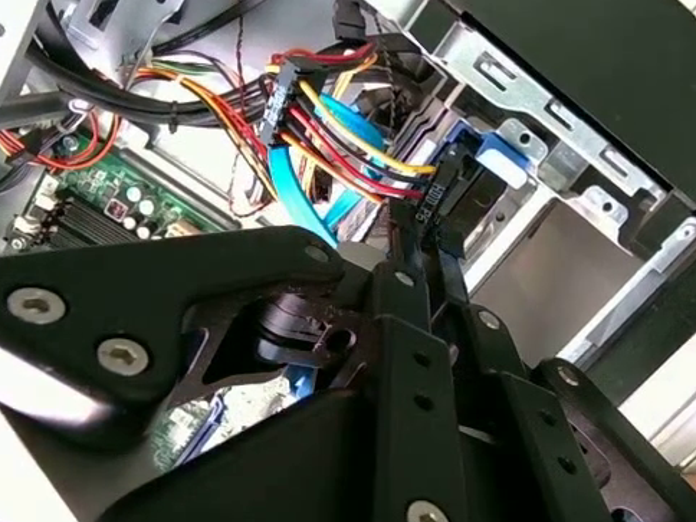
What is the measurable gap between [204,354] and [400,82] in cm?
21.0

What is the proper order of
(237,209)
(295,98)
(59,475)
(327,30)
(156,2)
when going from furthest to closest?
(237,209) → (327,30) → (156,2) → (295,98) → (59,475)

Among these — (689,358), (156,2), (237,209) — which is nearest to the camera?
(156,2)

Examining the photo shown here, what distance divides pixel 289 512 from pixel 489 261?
0.147 m

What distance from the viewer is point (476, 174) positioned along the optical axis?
18.9cm

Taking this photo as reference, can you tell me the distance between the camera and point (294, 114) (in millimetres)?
164

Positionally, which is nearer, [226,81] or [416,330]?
[416,330]

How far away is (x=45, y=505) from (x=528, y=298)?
0.841 ft

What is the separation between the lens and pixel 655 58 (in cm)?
15.5

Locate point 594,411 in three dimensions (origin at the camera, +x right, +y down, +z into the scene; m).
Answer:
(0.049, 0.030, 0.109)

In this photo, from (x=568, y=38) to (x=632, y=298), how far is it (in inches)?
3.39

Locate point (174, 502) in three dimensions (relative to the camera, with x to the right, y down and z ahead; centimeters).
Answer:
(-1.8, 2.6, 6.0)

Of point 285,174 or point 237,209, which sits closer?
point 285,174

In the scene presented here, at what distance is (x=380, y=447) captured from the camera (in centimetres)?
7.0

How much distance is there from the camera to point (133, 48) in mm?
275

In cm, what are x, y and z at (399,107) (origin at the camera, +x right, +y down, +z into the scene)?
(2.7, -8.0, 30.1)

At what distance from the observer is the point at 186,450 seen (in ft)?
1.333

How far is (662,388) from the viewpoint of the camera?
39.0 cm

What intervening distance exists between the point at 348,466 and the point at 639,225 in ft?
0.471

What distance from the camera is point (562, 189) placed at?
18.8 centimetres

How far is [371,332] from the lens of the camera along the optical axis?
0.327ft

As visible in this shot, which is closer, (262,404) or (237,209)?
(237,209)

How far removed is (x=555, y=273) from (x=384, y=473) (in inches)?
8.90
